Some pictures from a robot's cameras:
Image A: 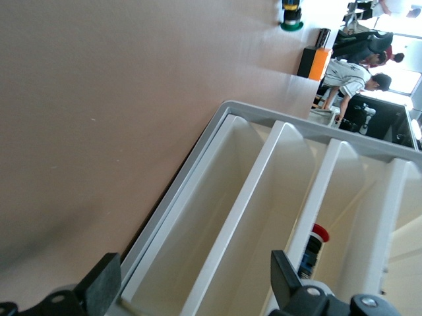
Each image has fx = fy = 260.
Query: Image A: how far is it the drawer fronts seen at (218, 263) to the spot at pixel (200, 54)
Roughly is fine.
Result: About 21 cm
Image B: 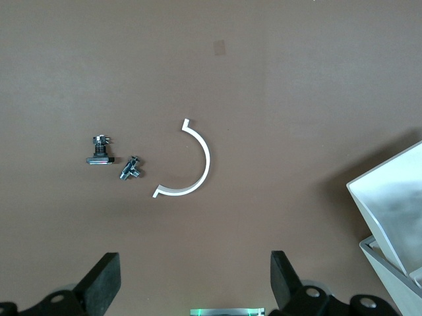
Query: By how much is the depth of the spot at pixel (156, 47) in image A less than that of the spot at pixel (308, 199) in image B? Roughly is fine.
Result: 40 cm
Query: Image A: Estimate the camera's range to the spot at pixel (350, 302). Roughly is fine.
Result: About 10 cm
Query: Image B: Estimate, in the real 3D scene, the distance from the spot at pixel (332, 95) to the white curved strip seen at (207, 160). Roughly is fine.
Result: About 31 cm
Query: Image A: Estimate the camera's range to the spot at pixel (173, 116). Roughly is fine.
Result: About 26 cm
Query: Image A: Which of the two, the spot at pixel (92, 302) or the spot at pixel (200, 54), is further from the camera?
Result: The spot at pixel (200, 54)
